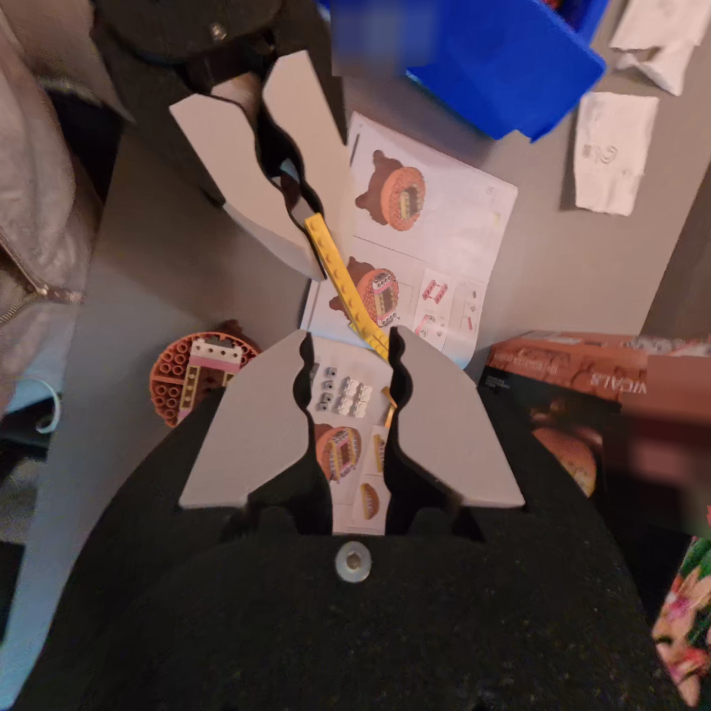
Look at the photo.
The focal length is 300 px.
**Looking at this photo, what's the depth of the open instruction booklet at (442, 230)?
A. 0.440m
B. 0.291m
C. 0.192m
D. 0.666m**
B

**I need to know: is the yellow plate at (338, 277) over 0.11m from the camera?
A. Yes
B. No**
A

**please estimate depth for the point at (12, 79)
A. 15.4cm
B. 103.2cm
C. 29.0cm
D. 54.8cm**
A

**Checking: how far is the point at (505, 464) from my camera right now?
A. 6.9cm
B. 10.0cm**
A

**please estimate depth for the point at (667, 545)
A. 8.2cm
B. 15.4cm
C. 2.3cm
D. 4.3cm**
B

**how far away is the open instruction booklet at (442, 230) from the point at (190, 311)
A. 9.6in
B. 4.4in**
A

